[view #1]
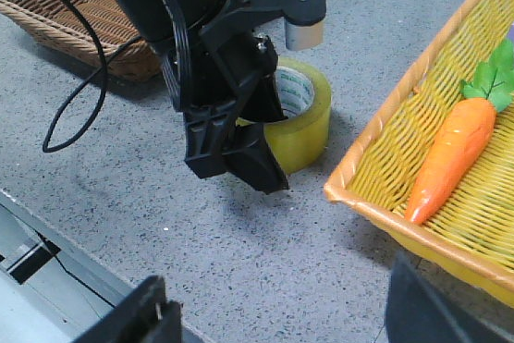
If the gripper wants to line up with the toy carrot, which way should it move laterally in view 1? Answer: right
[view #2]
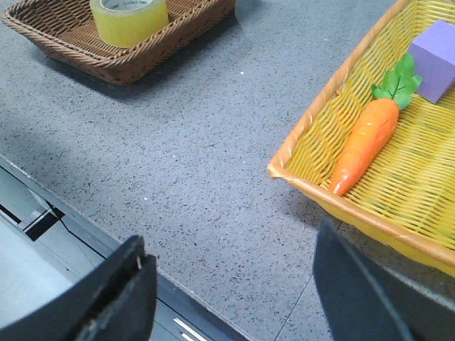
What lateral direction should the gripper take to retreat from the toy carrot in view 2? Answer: left
